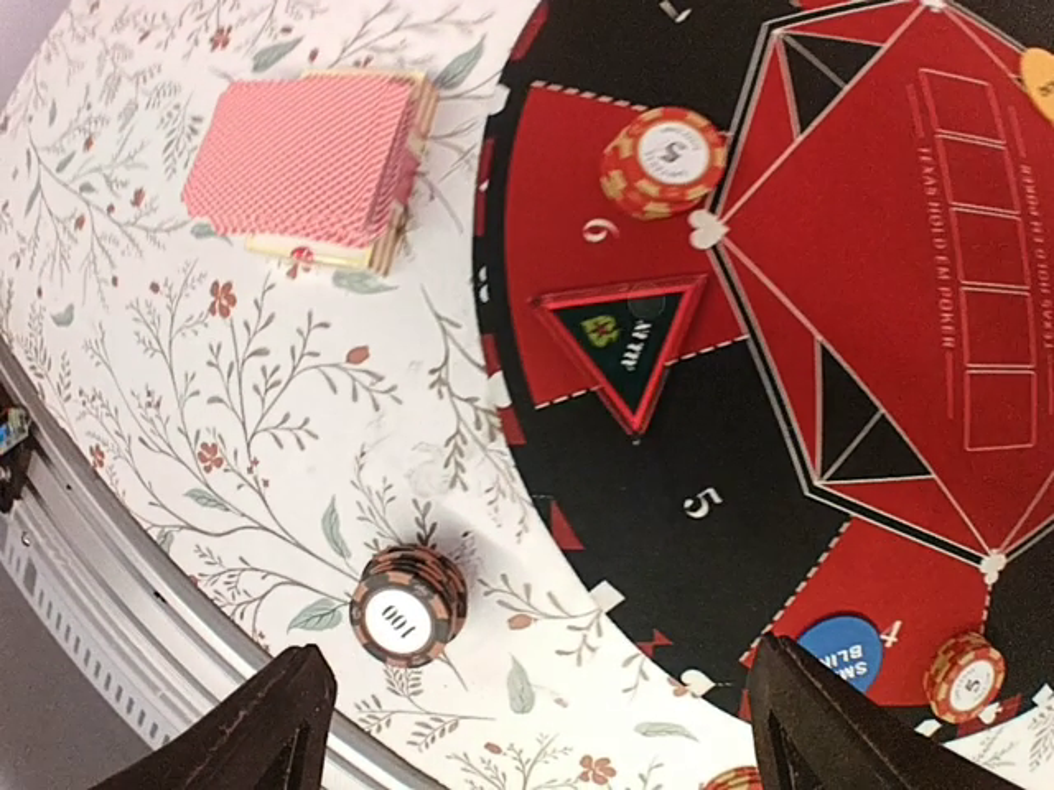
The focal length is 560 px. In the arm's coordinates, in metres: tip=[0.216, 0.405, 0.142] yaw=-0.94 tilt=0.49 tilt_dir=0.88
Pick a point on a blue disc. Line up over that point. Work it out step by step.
Blue disc: pixel (847, 642)
Spot straight below the gripper: (577, 533)
Offset right in the picture ≈ 0.118 m
Offset up in the picture ≈ -0.055 m
Picture right, in the arm's axes = (cos(yaw), sin(yaw)) = (cos(-0.94), sin(-0.94)) = (0.590, -0.808)
Picture up, in the arm's axes = (-sin(yaw), cos(yaw)) = (0.808, 0.590)
Move = offset right × picture right + offset up × picture up = 0.118 × (0.590, -0.808) + (-0.055) × (0.808, 0.590) = (0.025, -0.128) m
New position = tip + move = (0.216, 0.405) + (0.025, -0.128) = (0.241, 0.277) m
Distance to move = √(0.025² + (-0.128)²) = 0.130 m
Lined up already (within 0.02 m)? 0.130 ≥ 0.02, so no
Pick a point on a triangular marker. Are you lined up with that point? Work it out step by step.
Triangular marker: pixel (623, 329)
Spot straight below the gripper: (577, 533)
Offset right in the picture ≈ 0.021 m
Offset up in the picture ≈ 0.079 m
Picture right, in the arm's axes = (cos(yaw), sin(yaw)) = (cos(-0.94), sin(-0.94)) = (0.590, -0.808)
Picture up, in the arm's axes = (-sin(yaw), cos(yaw)) = (0.808, 0.590)
Move = offset right × picture right + offset up × picture up = 0.021 × (0.590, -0.808) + 0.079 × (0.808, 0.590) = (0.076, 0.030) m
New position = tip + move = (0.216, 0.405) + (0.076, 0.030) = (0.292, 0.435) m
Distance to move = √(0.076² + 0.030²) = 0.082 m
Lined up (within 0.02 m)? 0.082 ≥ 0.02, so no
